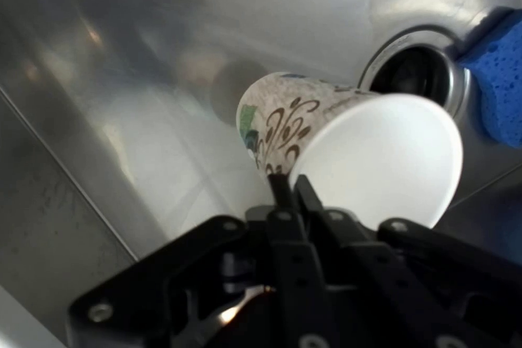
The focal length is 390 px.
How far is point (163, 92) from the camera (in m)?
0.280
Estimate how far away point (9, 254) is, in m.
0.153
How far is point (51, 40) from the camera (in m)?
0.248
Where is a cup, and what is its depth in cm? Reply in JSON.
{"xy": [371, 143], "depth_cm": 20.5}
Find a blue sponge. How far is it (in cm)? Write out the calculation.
Pixel: (506, 60)
Opposite edges: (504, 18), (504, 143)
Span in the image = 143 − 18 = 125 px
Physical span ≈ 11.1 cm
Distance from the camera = focal length × physical span ÷ span in the image = 390 × 11.1 ÷ 125 = 34.6 cm
